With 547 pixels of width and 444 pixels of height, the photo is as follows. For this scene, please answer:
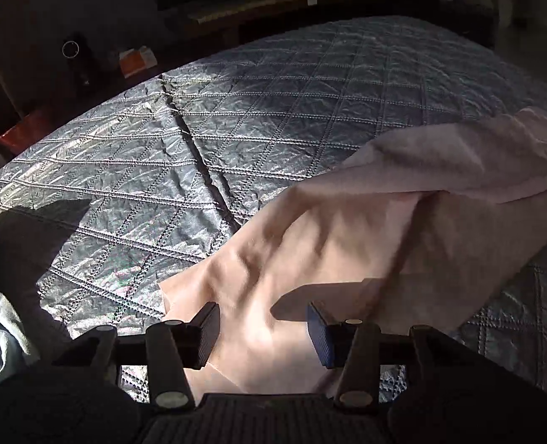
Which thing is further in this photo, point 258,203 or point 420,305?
point 258,203

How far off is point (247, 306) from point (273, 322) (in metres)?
0.019

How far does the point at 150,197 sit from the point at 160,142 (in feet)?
0.309

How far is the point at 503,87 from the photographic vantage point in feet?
1.128

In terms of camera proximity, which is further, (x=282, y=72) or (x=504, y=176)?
(x=282, y=72)

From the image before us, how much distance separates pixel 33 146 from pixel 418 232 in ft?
2.042

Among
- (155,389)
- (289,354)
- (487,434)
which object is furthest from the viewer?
(289,354)

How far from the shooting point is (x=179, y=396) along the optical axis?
0.060m

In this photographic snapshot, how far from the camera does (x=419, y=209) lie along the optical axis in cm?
21.2

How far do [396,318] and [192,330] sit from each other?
0.126m

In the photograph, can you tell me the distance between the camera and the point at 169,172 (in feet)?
1.000

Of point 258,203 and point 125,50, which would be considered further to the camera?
point 125,50

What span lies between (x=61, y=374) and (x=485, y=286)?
22.9cm

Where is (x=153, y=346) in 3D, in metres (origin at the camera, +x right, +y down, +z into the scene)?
(-0.035, 0.037, 0.082)

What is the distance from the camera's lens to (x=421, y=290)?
0.180 m

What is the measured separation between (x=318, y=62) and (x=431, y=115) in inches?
7.96

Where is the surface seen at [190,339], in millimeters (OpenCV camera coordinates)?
(-29, 42, 102)

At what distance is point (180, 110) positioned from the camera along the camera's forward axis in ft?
1.287

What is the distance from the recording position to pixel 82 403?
0.161 feet

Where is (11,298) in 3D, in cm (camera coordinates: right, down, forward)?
(-27.0, 7.6, 23.1)

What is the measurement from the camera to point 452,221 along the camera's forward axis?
0.205 m

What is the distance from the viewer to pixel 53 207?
0.311 metres

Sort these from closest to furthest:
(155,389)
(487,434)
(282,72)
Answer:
(487,434) < (155,389) < (282,72)
